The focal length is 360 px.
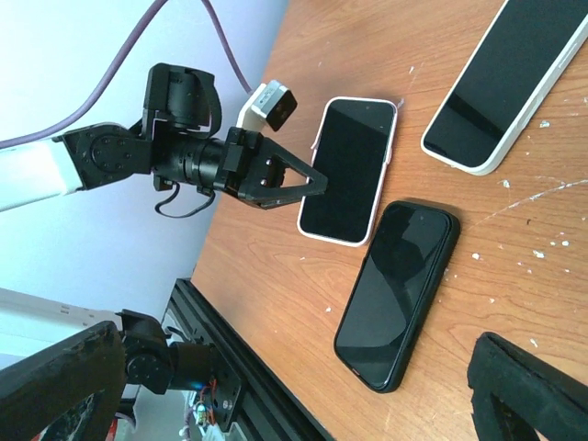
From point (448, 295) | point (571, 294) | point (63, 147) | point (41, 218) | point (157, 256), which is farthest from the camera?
point (157, 256)

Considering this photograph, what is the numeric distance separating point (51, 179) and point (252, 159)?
0.196m

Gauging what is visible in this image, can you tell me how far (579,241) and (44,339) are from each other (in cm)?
49.1

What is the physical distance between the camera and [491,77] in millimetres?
275

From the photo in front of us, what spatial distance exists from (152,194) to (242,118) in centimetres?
43.4

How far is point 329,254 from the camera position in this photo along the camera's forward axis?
393 mm

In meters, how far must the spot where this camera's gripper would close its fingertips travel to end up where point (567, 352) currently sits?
0.187

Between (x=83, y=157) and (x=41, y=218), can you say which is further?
(x=41, y=218)

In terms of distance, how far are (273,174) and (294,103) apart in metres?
0.088

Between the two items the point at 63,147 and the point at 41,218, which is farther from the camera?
the point at 41,218

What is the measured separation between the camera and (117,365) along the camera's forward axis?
0.303 ft

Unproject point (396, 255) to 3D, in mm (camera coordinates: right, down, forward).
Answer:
(86, 31, 302)

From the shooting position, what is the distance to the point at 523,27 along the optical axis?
26.6 centimetres

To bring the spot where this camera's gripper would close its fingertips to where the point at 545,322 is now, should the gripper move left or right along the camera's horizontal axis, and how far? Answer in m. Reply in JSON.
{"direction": "right", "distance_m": 0.148}

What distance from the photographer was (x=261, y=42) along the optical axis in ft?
2.633

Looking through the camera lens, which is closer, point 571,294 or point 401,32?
point 571,294

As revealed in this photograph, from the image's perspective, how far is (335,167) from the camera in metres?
0.384

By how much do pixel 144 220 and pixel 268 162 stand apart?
471mm

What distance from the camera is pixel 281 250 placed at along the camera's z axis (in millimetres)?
476

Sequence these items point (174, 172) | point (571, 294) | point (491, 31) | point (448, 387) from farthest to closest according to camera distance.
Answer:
point (174, 172) → point (491, 31) → point (448, 387) → point (571, 294)

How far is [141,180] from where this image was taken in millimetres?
721

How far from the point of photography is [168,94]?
1.237 feet

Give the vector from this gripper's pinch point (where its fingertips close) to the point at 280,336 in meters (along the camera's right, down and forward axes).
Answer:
(-0.017, 0.105, 0.324)

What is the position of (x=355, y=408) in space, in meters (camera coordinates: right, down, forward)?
(0.052, 0.161, 0.303)

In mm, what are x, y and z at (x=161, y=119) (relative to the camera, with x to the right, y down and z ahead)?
(-140, -105, 379)

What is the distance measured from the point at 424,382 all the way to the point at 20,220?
70.1 cm

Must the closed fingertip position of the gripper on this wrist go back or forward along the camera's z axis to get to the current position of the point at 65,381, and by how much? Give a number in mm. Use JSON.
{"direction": "back", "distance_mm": 23}
